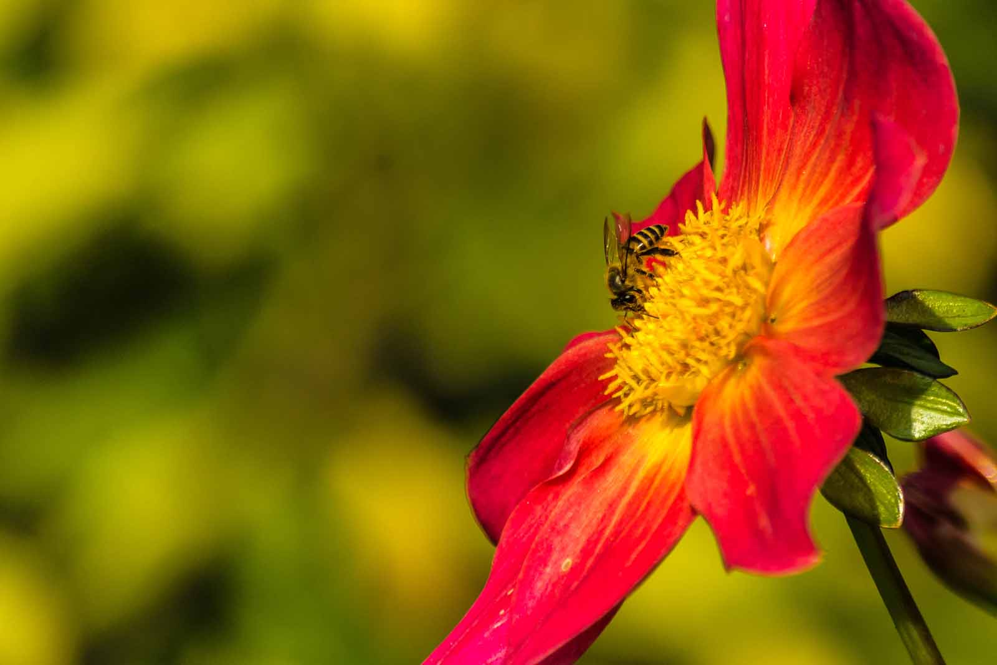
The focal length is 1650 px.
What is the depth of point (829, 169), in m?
0.176
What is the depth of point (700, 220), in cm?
18.9
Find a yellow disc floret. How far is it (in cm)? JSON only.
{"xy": [692, 312], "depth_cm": 18.2}
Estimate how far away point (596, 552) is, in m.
0.170
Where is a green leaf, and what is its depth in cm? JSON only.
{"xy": [905, 402], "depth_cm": 15.9}
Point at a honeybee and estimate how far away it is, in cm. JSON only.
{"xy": [629, 260], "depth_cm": 19.8}
